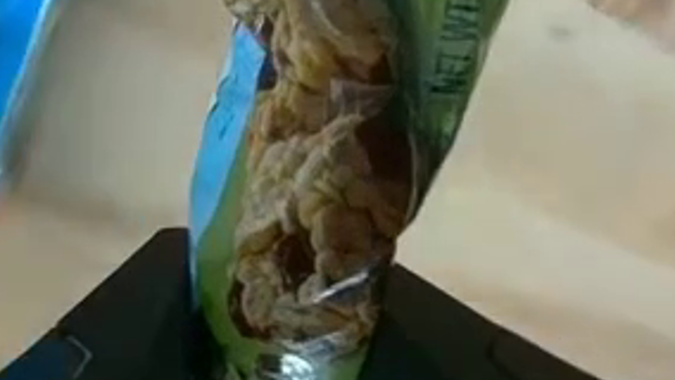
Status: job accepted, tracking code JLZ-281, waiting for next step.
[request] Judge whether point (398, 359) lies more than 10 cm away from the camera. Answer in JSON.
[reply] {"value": false}
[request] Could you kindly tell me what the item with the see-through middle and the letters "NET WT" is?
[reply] It is a food package with lumpy, granola-like contents.
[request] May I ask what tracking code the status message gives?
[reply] JLZ-281
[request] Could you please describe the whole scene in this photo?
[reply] A green and blue food package with a clear window sits between two black gripper jaws, and lumpy tan and brown food shows through the window. Behind it is a pale, light tan surface. Part of a blue object is visible at the left edge.
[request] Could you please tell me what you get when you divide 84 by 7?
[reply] Dividing 84 by 7 gives 12.
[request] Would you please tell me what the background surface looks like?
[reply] A plain, light tan surface
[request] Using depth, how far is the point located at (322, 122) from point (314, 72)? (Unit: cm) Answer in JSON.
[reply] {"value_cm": 0.5}
